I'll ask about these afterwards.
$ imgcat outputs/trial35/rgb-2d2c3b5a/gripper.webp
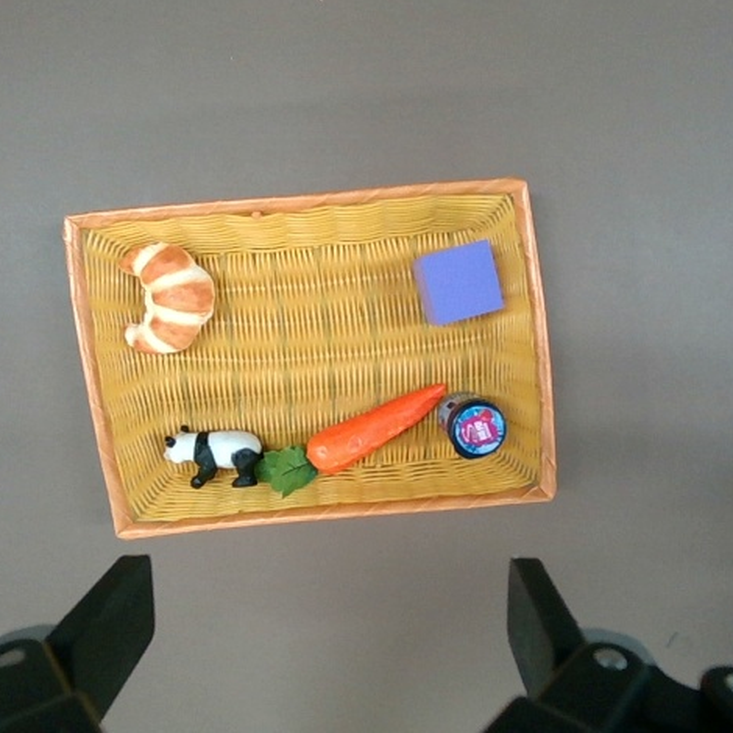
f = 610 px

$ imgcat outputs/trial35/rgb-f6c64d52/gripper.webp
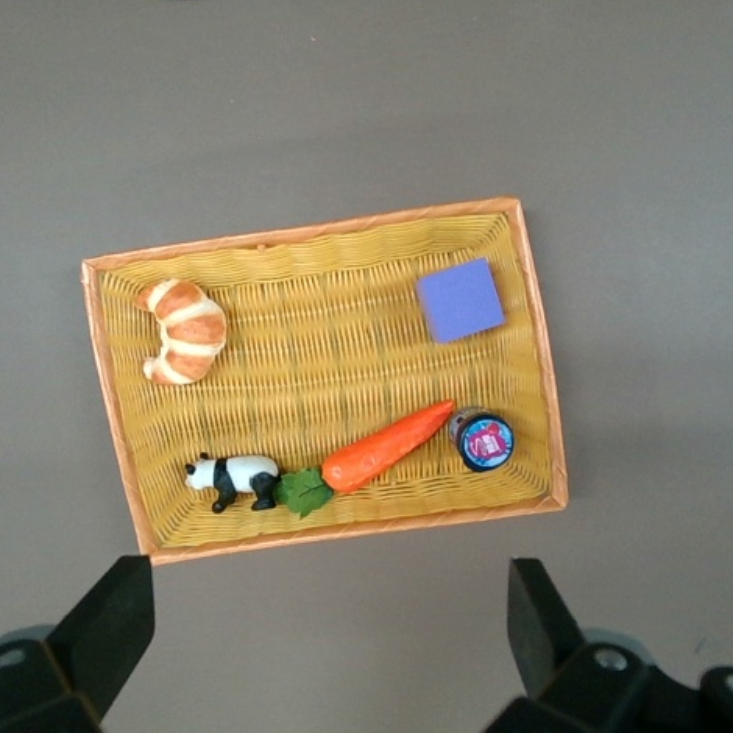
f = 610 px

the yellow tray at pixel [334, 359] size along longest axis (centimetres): 39.8
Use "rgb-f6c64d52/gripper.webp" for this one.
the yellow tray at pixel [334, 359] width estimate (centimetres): 27.8
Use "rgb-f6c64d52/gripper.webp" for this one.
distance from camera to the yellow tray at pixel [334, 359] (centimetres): 59.6
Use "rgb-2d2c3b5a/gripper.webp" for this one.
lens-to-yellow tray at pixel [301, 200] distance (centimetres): 51.1
